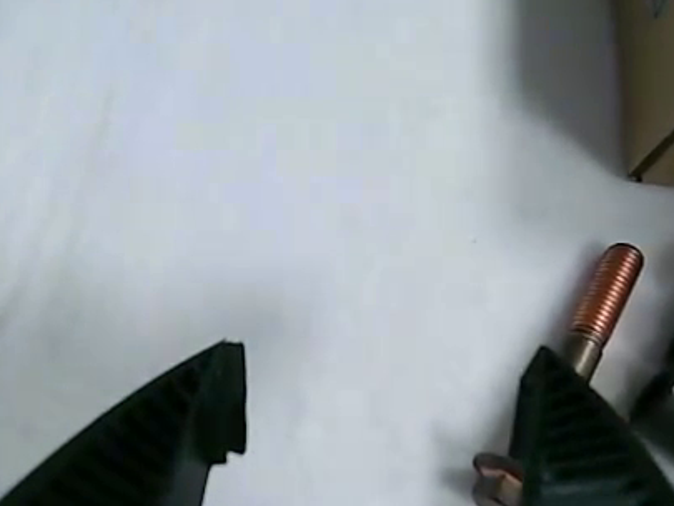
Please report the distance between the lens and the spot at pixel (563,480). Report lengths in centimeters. 9.7
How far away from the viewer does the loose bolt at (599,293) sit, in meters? 0.196
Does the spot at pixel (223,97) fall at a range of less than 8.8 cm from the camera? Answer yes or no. no
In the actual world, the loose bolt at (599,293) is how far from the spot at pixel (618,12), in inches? 3.6
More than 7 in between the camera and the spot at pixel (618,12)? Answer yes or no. yes
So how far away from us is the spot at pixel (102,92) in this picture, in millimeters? 209
